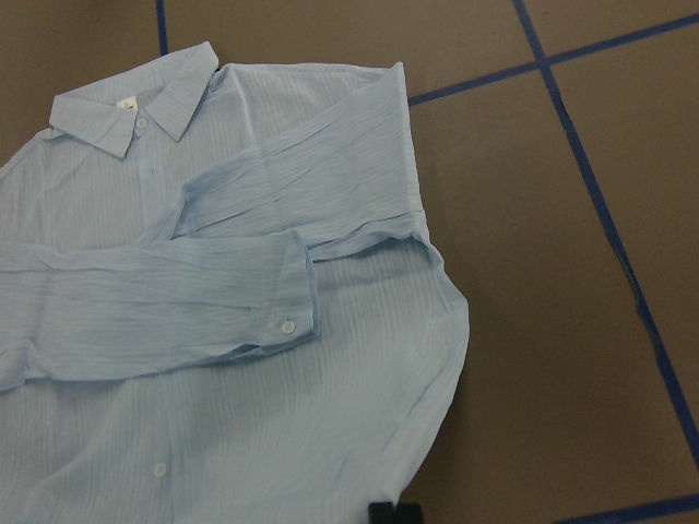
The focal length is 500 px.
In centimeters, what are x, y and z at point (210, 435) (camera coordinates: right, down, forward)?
(-12.4, 15.5, 44.6)

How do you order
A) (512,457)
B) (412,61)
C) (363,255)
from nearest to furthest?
(512,457) → (363,255) → (412,61)

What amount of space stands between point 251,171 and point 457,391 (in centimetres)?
29.3

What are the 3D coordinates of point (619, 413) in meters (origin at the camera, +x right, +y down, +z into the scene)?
(0.210, 0.119, 0.393)

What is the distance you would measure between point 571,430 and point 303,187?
32.3 centimetres

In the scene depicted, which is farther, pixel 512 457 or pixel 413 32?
pixel 413 32

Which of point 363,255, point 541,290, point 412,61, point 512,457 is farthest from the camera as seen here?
point 412,61

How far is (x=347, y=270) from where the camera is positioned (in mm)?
473

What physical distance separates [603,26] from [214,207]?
430 mm

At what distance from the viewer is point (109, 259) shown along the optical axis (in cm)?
52.1

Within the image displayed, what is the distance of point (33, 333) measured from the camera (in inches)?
20.20

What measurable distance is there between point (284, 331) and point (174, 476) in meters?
0.156

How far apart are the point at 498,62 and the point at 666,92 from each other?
157mm

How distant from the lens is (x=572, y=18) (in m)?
0.512

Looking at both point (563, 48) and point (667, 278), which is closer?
point (667, 278)

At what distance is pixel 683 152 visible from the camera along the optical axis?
1.468ft

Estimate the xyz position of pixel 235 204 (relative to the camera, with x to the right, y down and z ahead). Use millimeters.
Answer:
(-117, -57, 512)

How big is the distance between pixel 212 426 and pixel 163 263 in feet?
0.557

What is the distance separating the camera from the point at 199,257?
504 millimetres

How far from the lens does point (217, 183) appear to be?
1.715 ft

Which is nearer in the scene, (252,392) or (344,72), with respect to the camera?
(252,392)

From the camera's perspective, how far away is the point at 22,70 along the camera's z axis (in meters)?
0.643

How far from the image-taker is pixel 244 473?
0.429m
